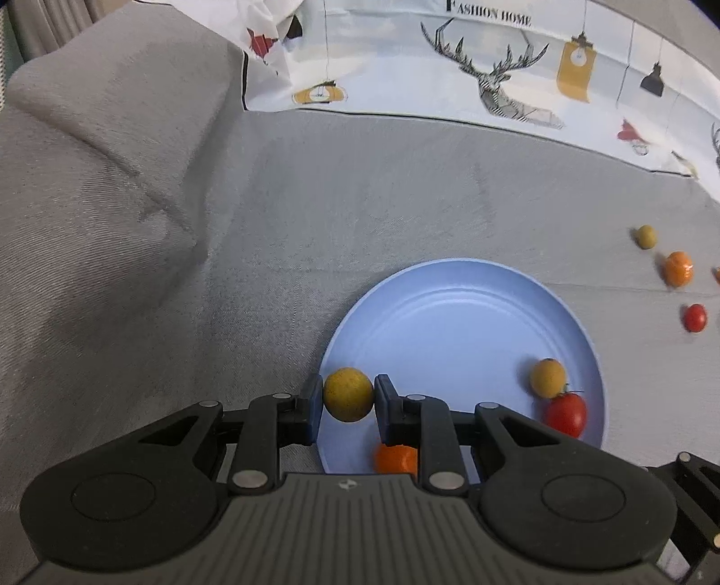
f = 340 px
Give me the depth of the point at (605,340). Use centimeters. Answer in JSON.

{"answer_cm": 21.8}

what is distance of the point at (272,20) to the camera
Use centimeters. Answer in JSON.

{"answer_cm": 28.4}

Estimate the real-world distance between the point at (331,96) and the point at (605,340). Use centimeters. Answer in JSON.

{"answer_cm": 38.3}

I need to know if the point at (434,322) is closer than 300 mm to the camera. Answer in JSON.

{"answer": true}

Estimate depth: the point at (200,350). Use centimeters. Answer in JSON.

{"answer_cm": 22.0}

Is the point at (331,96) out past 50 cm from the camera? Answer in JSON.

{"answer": false}

